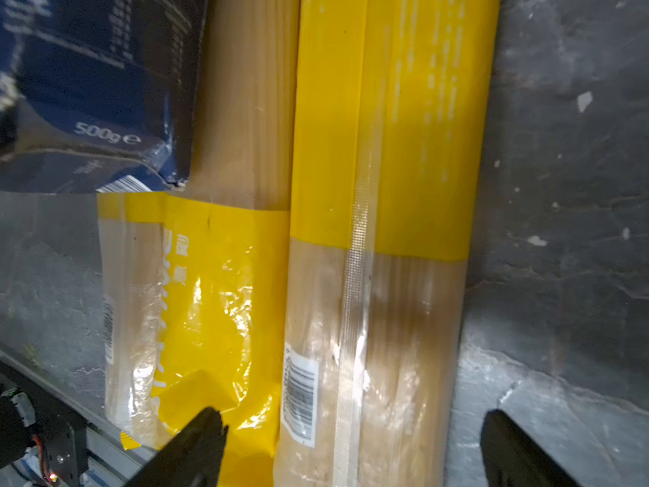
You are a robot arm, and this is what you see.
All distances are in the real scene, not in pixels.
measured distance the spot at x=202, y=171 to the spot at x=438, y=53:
109 mm.
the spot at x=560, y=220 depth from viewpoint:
110 mm.
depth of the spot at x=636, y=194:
98 mm.
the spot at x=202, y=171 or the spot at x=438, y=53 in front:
The spot at x=438, y=53.
